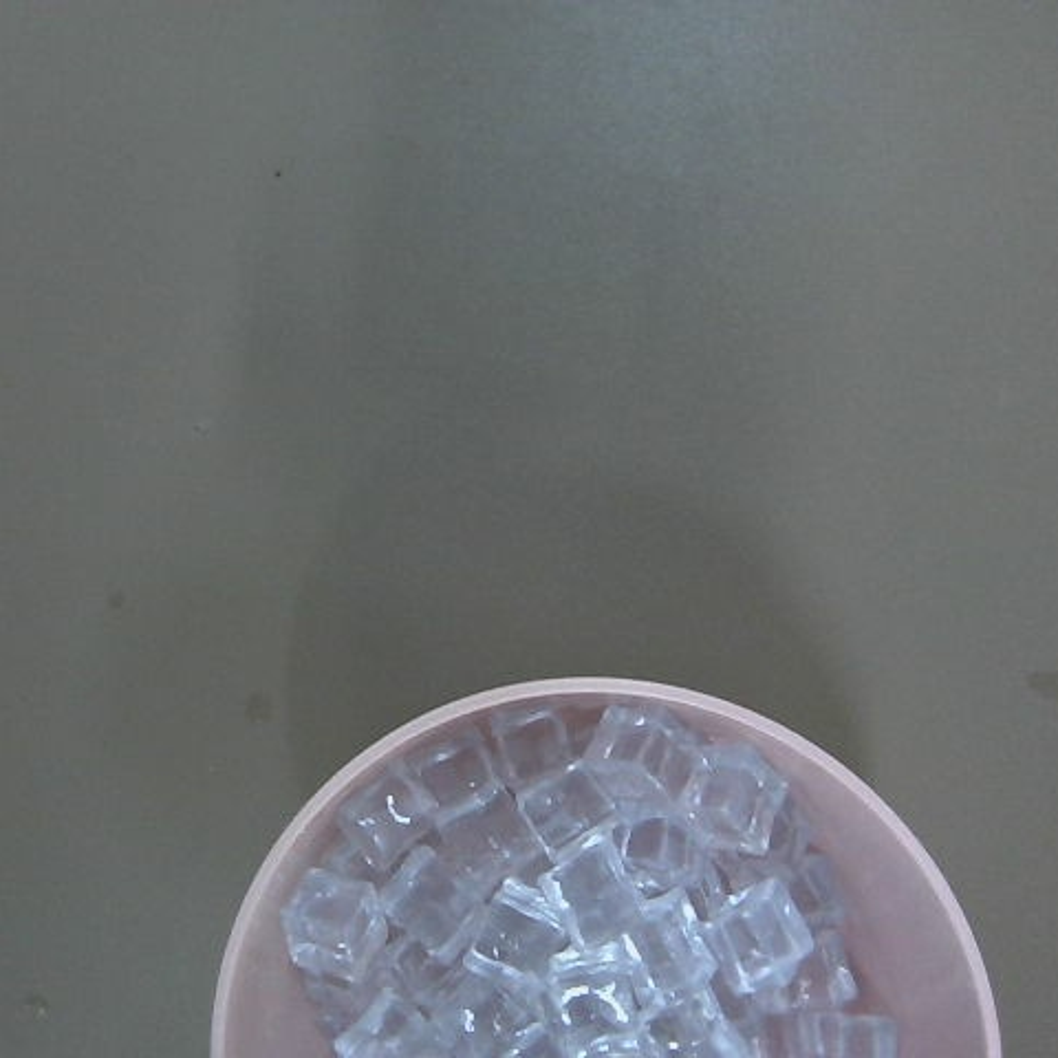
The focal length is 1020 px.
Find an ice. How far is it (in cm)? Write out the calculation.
Position in the image: (336, 926)
Edge pixels: (283, 911), (384, 941)
Apparent size = sqrt((384 - 283)**2 + (941 - 911)**2) = 105 px
Actual size ~ 3.1 cm
Depth = focal length * actual size / apparent size = 1020 * 3.1 / 105 = 30.1 cm
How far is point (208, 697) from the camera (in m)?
0.37
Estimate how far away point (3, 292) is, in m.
0.38
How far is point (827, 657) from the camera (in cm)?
35.5
